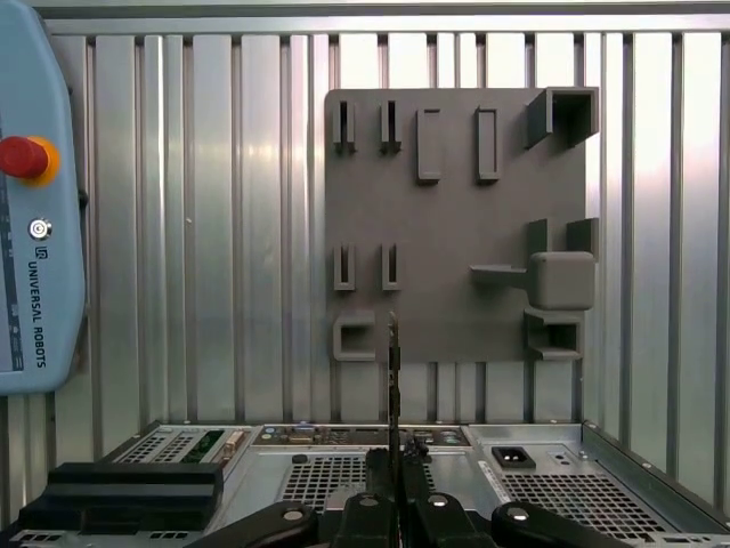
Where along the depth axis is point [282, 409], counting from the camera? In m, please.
0.368 meters.
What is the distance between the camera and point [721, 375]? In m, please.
0.366 meters.
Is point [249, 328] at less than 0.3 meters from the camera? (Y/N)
N.
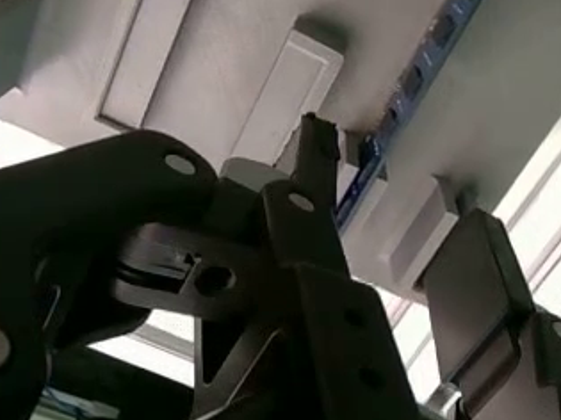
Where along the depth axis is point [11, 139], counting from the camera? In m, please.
0.253 meters.
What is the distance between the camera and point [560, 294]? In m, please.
0.262 meters.
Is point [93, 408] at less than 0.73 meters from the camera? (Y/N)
N.
